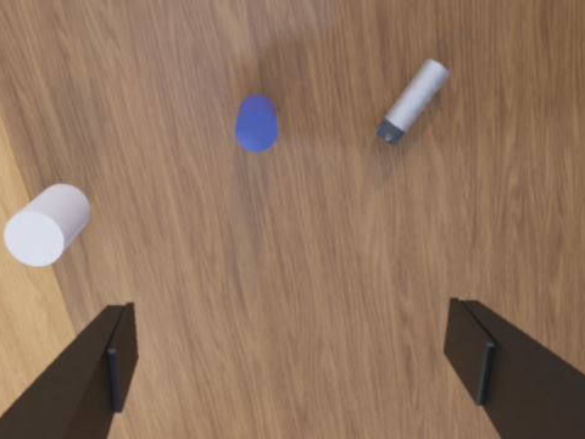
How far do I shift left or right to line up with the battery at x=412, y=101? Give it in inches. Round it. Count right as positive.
5
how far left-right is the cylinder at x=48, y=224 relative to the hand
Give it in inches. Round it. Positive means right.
-6
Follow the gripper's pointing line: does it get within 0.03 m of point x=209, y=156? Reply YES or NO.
NO
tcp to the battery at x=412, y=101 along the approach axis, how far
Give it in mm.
324
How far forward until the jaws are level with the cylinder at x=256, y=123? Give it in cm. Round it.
27
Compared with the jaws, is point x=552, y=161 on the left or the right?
right
